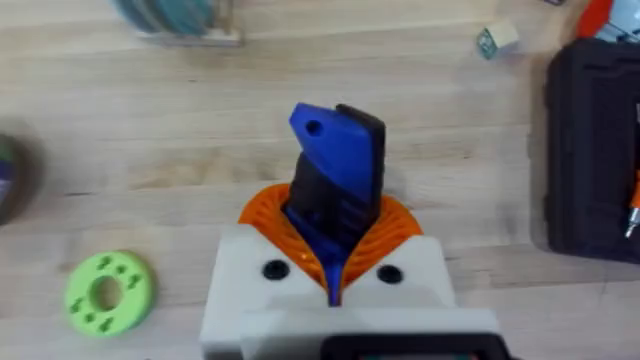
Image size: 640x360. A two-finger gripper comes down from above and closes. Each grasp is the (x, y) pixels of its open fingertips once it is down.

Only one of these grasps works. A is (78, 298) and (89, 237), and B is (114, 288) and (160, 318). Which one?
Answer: B

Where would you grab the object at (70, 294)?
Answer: [[112, 243], [115, 291]]

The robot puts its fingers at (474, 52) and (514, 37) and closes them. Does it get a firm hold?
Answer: Yes

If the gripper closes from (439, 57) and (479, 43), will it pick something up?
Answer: No

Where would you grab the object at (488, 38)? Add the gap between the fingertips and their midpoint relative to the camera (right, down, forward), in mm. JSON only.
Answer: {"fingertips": [[483, 18], [504, 73]], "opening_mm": 78, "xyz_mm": [211, -162, 456]}

